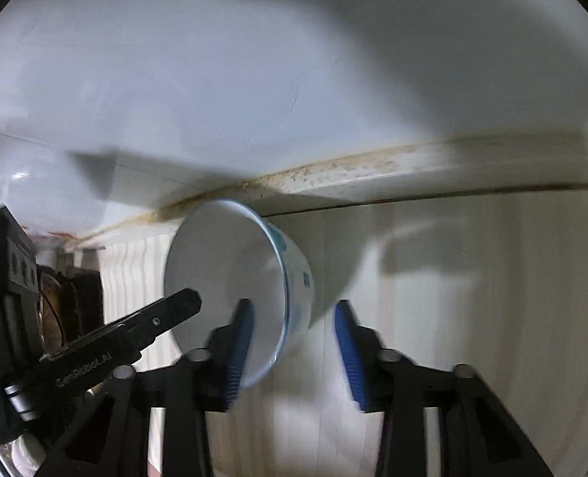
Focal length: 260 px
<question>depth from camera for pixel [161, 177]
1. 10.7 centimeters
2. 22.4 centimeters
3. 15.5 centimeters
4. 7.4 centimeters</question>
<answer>3</answer>
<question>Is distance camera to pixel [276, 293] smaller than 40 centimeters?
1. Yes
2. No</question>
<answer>1</answer>
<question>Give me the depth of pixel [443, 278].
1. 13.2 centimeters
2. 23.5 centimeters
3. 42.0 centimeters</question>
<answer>1</answer>
